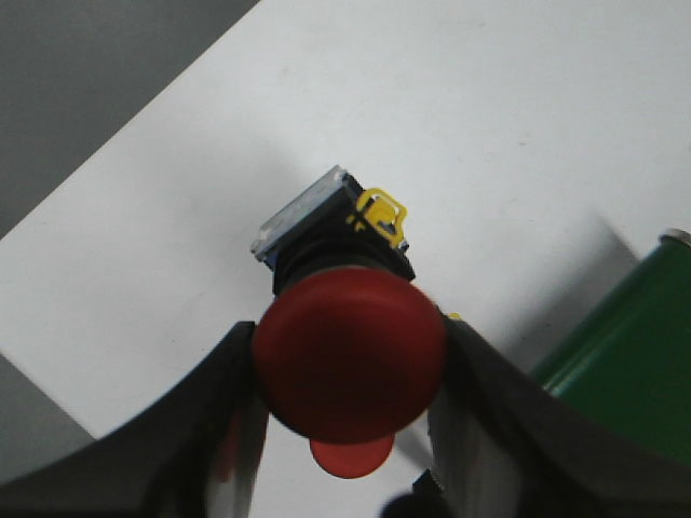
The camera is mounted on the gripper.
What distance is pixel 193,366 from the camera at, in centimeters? Close to 30 centimeters.
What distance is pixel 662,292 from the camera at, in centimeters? Close to 25 centimeters.
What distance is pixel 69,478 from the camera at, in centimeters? Close to 6 centimeters.
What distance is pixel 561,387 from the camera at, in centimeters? Close to 25 centimeters.
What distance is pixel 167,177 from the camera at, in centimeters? Close to 29 centimeters.
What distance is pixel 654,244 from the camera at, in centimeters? Close to 32 centimeters.
